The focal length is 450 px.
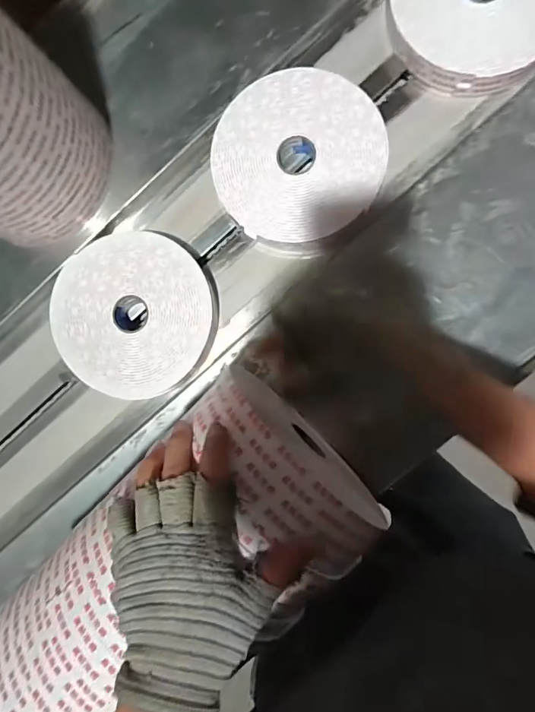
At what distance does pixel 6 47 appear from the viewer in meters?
0.34

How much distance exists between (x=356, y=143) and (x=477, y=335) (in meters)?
0.23

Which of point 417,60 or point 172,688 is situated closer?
point 172,688

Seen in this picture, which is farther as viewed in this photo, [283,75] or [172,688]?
[283,75]

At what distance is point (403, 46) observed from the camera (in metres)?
0.47

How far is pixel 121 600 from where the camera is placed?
0.28 meters

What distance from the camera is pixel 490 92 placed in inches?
18.68

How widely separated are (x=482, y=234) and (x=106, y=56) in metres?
0.46

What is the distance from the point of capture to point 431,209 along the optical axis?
0.46 m

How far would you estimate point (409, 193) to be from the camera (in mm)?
465

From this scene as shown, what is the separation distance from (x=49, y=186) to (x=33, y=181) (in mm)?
20

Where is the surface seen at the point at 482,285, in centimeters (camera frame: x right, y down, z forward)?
(21.9, -7.2, 45.7)

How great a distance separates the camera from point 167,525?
290 millimetres

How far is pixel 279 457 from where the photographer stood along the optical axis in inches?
11.85

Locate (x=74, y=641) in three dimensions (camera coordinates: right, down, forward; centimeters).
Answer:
(-13.4, 19.8, 31.2)

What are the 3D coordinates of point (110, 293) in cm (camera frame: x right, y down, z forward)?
(-17.4, -6.9, 49.7)

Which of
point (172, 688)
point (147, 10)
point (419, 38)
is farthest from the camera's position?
point (147, 10)

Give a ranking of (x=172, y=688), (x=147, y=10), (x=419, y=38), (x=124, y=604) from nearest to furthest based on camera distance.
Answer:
(x=172, y=688) → (x=124, y=604) → (x=419, y=38) → (x=147, y=10)

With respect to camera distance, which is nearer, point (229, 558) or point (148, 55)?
point (229, 558)

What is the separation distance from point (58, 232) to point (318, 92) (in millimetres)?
315

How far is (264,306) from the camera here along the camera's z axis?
19.86 inches

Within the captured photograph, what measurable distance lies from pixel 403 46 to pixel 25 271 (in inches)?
18.74

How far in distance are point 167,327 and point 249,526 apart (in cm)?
25.7
